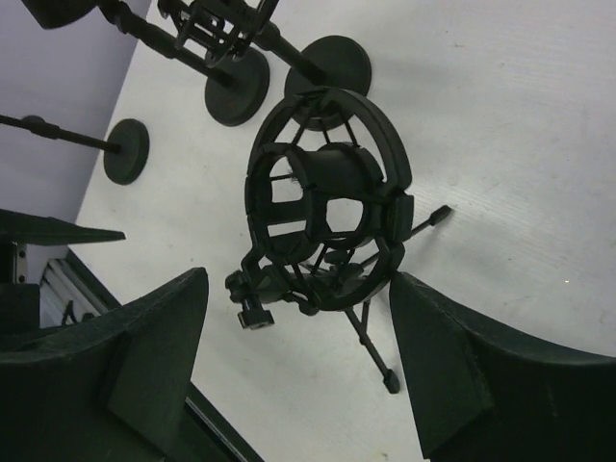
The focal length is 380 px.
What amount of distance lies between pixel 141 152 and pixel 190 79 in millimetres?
143

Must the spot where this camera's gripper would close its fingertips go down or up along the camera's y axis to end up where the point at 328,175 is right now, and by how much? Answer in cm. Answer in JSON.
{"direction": "up", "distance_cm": 4.0}

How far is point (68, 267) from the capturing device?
73.4cm

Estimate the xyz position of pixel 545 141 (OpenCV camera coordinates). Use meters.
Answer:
(0.201, -0.074, 0.315)

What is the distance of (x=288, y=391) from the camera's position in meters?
0.43

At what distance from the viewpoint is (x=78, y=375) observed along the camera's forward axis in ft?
0.21

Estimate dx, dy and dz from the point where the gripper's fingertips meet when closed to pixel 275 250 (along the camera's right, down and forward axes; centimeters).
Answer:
(-1.2, -0.9, 3.6)

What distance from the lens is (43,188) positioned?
27.81 inches

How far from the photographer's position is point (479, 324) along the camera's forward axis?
0.09 meters

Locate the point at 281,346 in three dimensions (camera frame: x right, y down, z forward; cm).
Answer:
(-2.8, 13.6, 43.8)

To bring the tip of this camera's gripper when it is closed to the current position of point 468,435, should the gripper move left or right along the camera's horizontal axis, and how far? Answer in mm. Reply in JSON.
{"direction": "right", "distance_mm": 37}

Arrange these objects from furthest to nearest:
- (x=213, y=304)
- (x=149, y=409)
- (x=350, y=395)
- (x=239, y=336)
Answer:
(x=213, y=304)
(x=239, y=336)
(x=350, y=395)
(x=149, y=409)

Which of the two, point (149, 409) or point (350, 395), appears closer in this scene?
point (149, 409)

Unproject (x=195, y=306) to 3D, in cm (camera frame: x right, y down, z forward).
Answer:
(-3.8, 2.7, 13.1)

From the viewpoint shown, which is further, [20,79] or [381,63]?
[20,79]

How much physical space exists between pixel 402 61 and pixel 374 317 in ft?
0.88

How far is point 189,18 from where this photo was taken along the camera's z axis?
0.726ft

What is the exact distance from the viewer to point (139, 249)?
610mm

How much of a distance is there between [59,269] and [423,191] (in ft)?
2.36

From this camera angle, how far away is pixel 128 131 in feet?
2.08

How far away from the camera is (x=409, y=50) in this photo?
0.39 meters

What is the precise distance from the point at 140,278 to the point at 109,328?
0.56 m

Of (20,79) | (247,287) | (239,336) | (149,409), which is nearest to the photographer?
(149,409)

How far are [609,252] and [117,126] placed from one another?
69.8 cm

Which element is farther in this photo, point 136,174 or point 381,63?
point 136,174

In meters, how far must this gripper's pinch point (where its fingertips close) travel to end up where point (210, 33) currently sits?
0.18

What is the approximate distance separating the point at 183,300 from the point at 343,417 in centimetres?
32.8
